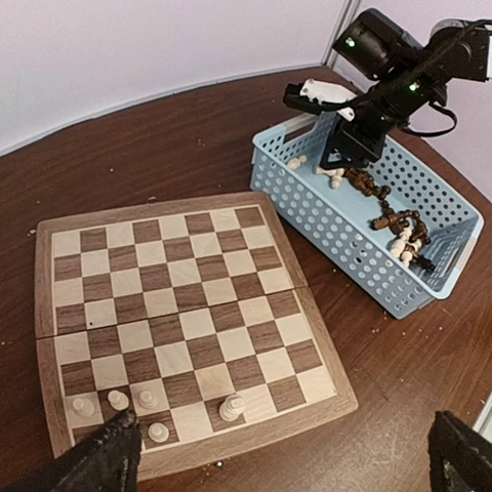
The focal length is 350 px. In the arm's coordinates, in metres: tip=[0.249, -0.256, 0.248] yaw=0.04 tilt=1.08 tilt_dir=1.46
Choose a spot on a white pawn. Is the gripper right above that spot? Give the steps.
White pawn: pixel (234, 407)
Going straight down, the gripper lands at: (222, 459)
Gap right in the picture ≈ 0.004 m
Gap up in the picture ≈ 0.042 m
Picture right, in the arm's axes = (cos(yaw), sin(yaw)) = (cos(0.04), sin(0.04)) = (0.999, 0.040)
Picture up, in the arm's axes = (-sin(yaw), cos(yaw)) = (-0.040, 0.999)
Move = gap right · picture right + gap up · picture up = 0.004 · (0.999, 0.040) + 0.042 · (-0.040, 0.999) = (0.002, 0.042) m
Goal = tip + move = (0.249, -0.256) + (0.002, 0.042) = (0.251, -0.214) m
Length of the move = √(0.002² + 0.042²) = 0.042 m
Lined up (within 0.02 m)? 0.042 ≥ 0.02, so no
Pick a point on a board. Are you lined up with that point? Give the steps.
Board: pixel (181, 301)
Going straight down, the gripper lands at: (222, 459)
Gap right in the picture ≈ -0.052 m
Gap up in the picture ≈ 0.145 m
Picture right, in the arm's axes = (cos(yaw), sin(yaw)) = (cos(0.04), sin(0.04)) = (0.999, 0.040)
Picture up, in the arm's axes = (-sin(yaw), cos(yaw)) = (-0.040, 0.999)
Move = gap right · picture right + gap up · picture up = -0.052 · (0.999, 0.040) + 0.145 · (-0.040, 0.999) = (-0.058, 0.143) m
Goal = tip + move = (0.249, -0.256) + (-0.058, 0.143) = (0.191, -0.113) m
Length of the move = √((-0.058)² + 0.143²) = 0.154 m
Lined up (within 0.02 m)? 0.154 ≥ 0.02, so no
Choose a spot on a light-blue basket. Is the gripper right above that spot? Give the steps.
Light-blue basket: pixel (333, 217)
Going straight down, the gripper lands at: (222, 459)
Gap right in the picture ≈ 0.097 m
Gap up in the picture ≈ 0.250 m
Picture right, in the arm's axes = (cos(yaw), sin(yaw)) = (cos(0.04), sin(0.04)) = (0.999, 0.040)
Picture up, in the arm's axes = (-sin(yaw), cos(yaw)) = (-0.040, 0.999)
Move = gap right · picture right + gap up · picture up = 0.097 · (0.999, 0.040) + 0.250 · (-0.040, 0.999) = (0.087, 0.254) m
Goal = tip + move = (0.249, -0.256) + (0.087, 0.254) = (0.336, -0.002) m
Length of the move = √(0.087² + 0.254²) = 0.268 m
Lined up (within 0.02 m)? 0.268 ≥ 0.02, so no
